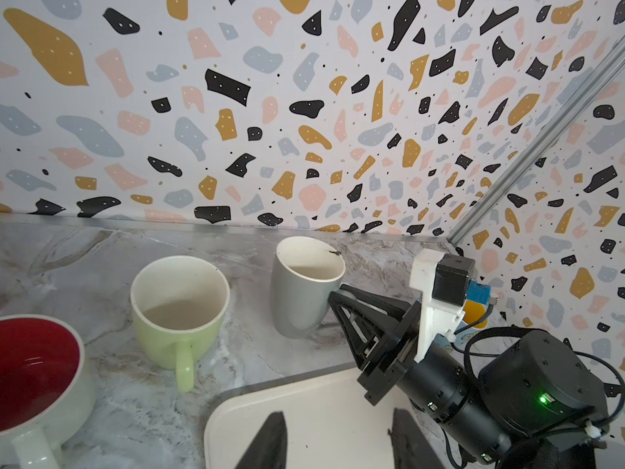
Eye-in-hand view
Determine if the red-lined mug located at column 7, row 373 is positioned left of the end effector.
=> Yes
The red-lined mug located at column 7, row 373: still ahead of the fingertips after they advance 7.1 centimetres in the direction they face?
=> Yes
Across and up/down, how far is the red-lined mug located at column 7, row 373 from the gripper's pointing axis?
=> Left by 28.6 centimetres, then down by 9.9 centimetres
